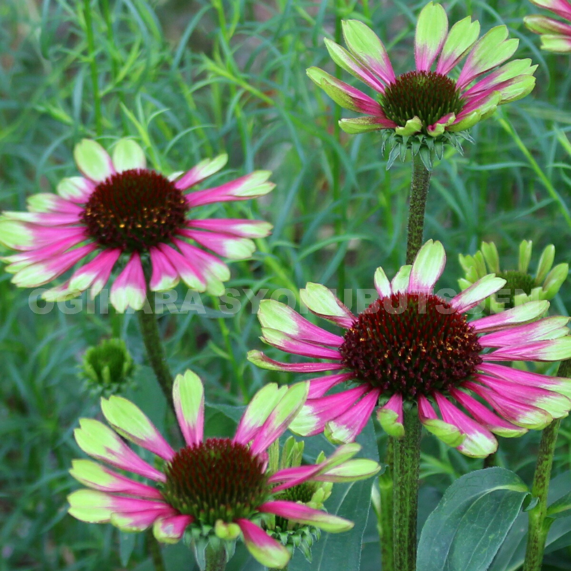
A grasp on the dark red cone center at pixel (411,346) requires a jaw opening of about 3.4 centimeters.
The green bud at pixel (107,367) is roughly 1.6 centimeters across.
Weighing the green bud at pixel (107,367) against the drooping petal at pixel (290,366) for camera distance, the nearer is the drooping petal.
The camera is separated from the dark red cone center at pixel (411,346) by 28.0 centimeters.
